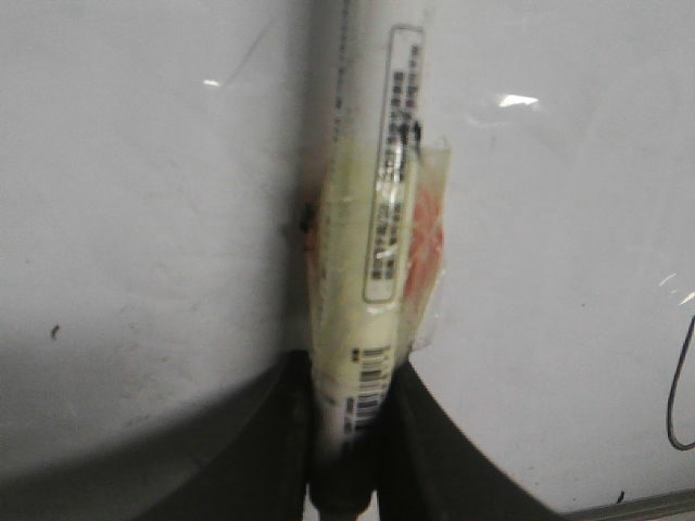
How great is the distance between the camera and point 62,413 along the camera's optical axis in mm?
110

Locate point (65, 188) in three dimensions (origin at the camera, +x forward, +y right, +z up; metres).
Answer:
(0.096, -0.050, 0.009)

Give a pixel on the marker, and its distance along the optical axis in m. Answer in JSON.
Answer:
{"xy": [379, 217], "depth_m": 0.086}

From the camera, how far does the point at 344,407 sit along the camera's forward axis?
94 mm

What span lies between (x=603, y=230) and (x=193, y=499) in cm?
11.8

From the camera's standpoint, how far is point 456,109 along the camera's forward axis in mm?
114

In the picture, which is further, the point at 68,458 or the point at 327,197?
the point at 68,458

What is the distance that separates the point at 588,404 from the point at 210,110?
0.444ft

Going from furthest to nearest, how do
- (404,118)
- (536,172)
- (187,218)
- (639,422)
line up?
(639,422)
(536,172)
(187,218)
(404,118)

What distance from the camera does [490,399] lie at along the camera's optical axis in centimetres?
14.7

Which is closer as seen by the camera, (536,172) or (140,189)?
(140,189)

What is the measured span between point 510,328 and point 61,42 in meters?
0.117

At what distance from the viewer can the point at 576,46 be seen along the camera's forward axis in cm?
11.8

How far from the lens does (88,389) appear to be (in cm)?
11.0

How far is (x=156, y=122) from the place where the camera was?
97mm

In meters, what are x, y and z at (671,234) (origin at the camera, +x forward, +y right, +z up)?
(0.147, 0.088, 0.001)

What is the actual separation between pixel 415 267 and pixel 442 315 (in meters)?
0.028

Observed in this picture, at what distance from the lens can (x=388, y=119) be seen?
82 millimetres
